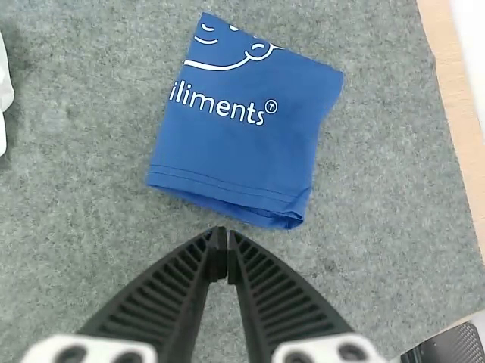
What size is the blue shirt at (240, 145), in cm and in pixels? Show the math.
Physical span ≈ 15.4 cm
Edges: (216, 210), (278, 47)
Span in the image = √((278 - 216)² + (210 - 47)²) = 174 px
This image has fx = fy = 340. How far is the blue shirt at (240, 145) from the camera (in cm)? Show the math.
Depth = focal length × physical span / span in the image = 340 × 15.4 / 174 = 30.1 cm
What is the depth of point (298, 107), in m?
0.30
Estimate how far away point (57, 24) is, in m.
0.28
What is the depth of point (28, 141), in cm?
27.0
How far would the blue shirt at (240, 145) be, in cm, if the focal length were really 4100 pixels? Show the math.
Depth = focal length × physical span / span in the image = 4100 × 15.4 / 174 = 362.9 cm
